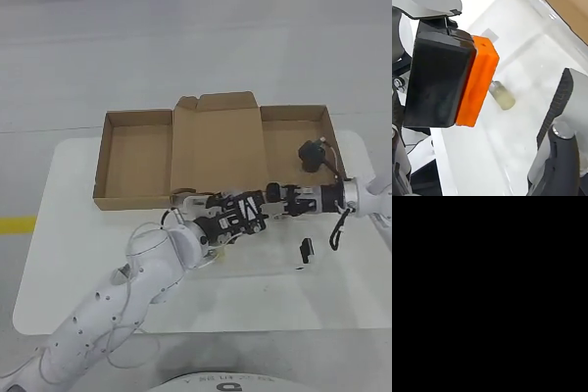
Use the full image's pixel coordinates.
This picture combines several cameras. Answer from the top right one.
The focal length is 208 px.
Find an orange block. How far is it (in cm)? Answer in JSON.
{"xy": [478, 78], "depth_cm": 12.6}
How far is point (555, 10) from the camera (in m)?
0.219
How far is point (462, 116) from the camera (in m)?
0.137
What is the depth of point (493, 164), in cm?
32.4
